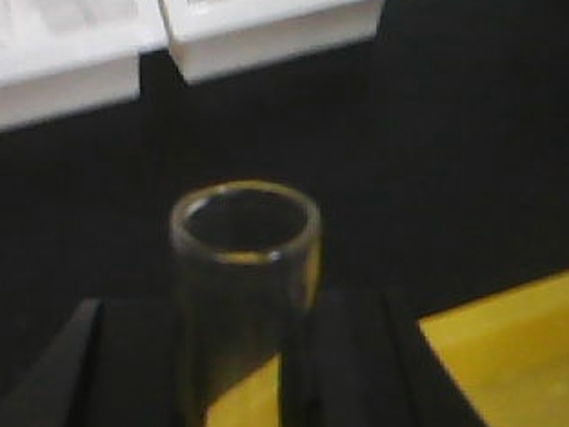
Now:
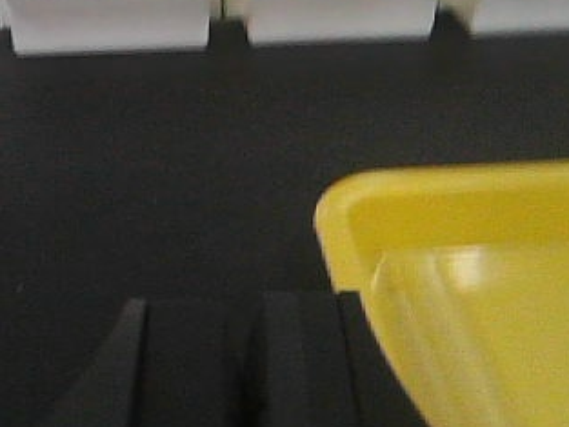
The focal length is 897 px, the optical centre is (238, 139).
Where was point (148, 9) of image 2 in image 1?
out of view
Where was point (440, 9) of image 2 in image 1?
[148, 47]
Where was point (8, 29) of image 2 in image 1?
out of view
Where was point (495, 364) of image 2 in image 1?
out of view
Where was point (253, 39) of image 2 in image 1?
out of view
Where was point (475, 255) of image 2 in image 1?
out of view
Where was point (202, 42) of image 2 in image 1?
out of view
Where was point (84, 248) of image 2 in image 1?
out of view
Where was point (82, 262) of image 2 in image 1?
out of view
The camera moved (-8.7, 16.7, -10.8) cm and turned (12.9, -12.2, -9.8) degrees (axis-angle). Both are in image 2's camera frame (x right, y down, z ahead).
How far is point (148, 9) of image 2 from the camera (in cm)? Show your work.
Same point in image 1: out of view, so can't triangulate
Depth ≈ 59.3 cm
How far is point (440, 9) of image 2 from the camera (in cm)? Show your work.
Same point in image 1: (148, 47)
Lens distortion: small
Corrected for the turn = (148, 47) rotated by (-12.9, 12.2, 9.8) degrees = (339, 252)
Disparity in y = 252 − 9 = 243 px
Pixels from centre = 252 − 139 = 113 px
Depth = (focal length × move down − pixels from centre × move ahead) ÷ disparity = (897 × 16.7 − 113 × (-10.8)) ÷ 243 = (14979.9 − (-1220.4)) ÷ 243 = 16200.3 ÷ 243 = 66.7 cm
